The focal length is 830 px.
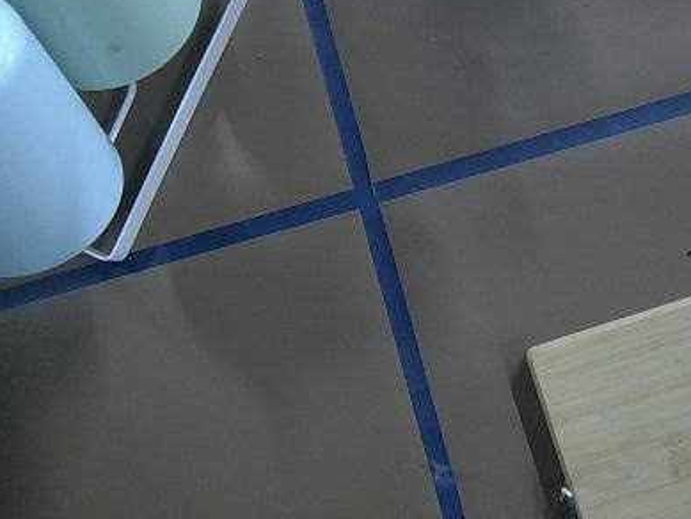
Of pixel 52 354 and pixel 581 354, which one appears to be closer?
pixel 581 354

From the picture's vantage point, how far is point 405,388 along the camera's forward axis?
1.256 feet

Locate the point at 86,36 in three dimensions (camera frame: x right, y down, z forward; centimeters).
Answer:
(-9.0, -7.8, 29.9)

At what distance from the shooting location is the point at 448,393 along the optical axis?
379 millimetres

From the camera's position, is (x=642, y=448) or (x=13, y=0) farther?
(x=642, y=448)

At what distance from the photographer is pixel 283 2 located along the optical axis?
40.5 centimetres

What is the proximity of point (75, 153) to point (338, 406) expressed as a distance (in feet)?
0.540

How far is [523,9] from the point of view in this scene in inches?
15.16

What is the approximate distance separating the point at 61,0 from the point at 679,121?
0.262 metres

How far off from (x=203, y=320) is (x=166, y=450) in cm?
6.4

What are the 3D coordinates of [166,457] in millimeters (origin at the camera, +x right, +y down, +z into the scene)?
(-84, 94, 400)

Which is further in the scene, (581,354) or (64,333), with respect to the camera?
(64,333)

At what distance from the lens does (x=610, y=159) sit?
37.4 cm

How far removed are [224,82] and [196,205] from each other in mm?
61

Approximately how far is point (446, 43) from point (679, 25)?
108 millimetres

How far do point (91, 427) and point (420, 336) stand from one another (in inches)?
6.43

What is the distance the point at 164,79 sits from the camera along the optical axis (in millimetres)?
412

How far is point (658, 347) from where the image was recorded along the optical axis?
0.354m

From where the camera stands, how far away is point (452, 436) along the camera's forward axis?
1.239 ft

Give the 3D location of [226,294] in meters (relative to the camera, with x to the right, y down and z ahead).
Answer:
(-0.056, 0.017, 0.401)

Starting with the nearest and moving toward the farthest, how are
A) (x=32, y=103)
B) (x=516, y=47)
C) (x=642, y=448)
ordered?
(x=32, y=103) < (x=642, y=448) < (x=516, y=47)

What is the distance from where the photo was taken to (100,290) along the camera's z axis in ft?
1.351

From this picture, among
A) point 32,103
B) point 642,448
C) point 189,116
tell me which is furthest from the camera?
point 189,116
